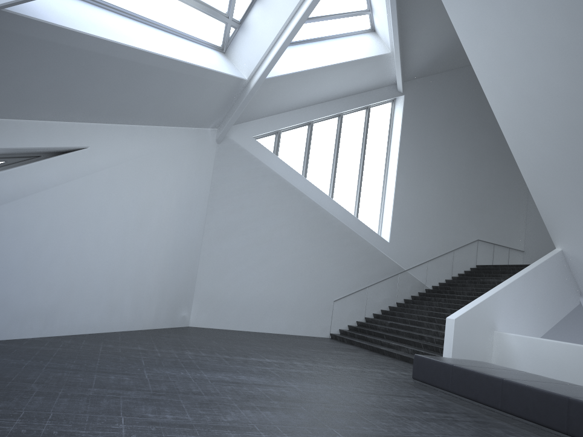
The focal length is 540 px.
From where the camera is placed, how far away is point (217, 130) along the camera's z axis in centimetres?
1627

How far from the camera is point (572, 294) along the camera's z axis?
54.9 ft

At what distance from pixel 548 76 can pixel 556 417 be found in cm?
758

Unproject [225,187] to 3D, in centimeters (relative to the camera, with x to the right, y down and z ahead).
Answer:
(-205, -96, 1649)

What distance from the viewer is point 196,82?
494 inches

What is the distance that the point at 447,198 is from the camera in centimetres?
2223

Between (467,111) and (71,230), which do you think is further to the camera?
(467,111)

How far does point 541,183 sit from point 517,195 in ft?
36.3

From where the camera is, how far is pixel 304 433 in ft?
17.5

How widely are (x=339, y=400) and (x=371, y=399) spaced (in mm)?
619

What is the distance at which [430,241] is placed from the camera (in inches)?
849

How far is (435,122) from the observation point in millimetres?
22034

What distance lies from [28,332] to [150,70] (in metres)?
5.39

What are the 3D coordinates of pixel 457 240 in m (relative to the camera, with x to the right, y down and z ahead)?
(6.95, 0.92, 22.48)

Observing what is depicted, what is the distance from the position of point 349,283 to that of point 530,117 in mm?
8649

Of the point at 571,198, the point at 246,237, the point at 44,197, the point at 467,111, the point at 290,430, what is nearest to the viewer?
the point at 290,430

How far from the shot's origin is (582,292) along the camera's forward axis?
1712cm

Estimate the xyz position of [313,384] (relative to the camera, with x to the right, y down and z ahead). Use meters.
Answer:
(0.35, 2.60, 8.40)

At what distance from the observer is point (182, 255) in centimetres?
1475

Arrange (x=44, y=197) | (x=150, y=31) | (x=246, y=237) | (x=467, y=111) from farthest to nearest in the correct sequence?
(x=467, y=111) → (x=246, y=237) → (x=150, y=31) → (x=44, y=197)

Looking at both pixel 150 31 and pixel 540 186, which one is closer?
pixel 150 31

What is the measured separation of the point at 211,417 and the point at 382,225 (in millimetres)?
15981

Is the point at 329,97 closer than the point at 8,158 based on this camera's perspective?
No
